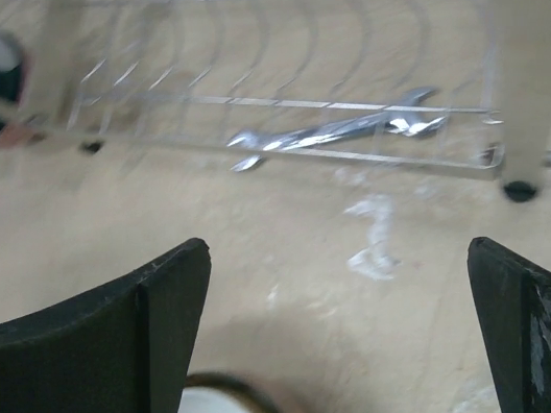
> If I'm looking through this camera, how far away is the spot at (123, 31)?
46.3 cm
> Check whether the spot at (109, 251) lies at a greater depth than the spot at (541, 340). Reply YES or NO.
YES
> Camera-to-spot at (367, 141) range?
31.9 cm
